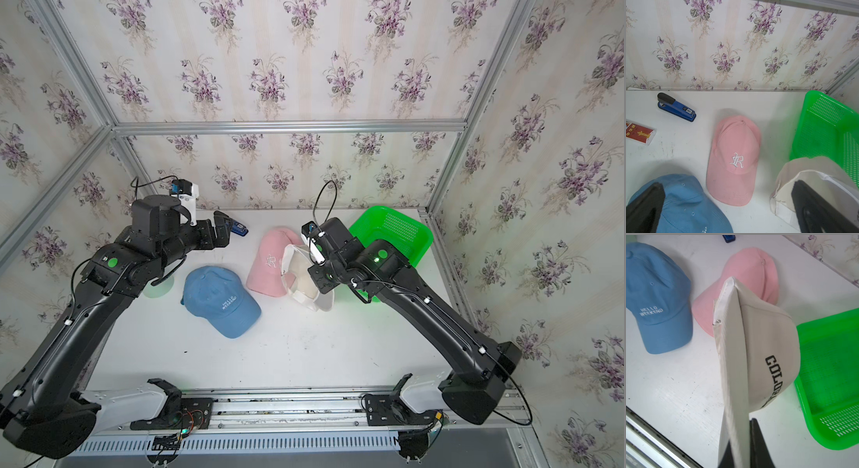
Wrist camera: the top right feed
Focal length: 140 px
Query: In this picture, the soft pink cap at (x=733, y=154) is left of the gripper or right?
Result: right
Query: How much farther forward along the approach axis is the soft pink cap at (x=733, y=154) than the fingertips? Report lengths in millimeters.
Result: 242 millimeters
